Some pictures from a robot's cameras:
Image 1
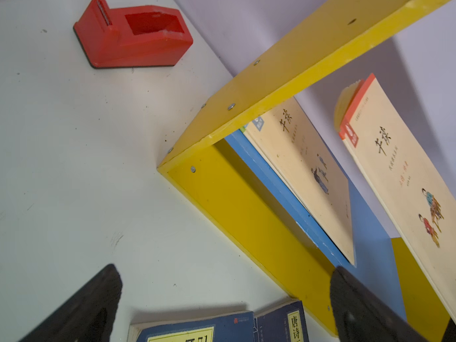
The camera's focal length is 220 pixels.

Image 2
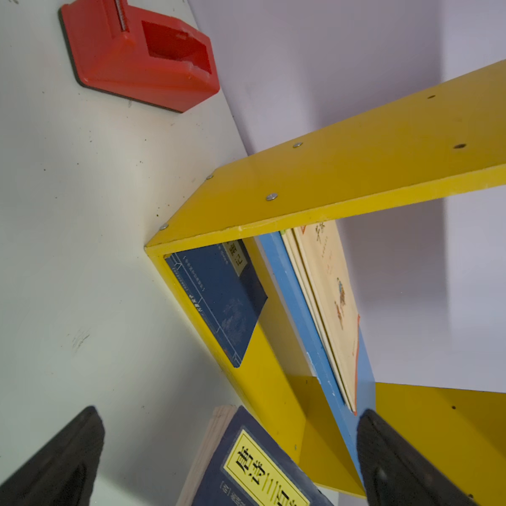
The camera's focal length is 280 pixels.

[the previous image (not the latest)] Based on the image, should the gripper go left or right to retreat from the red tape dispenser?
right
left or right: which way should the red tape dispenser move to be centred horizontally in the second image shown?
right
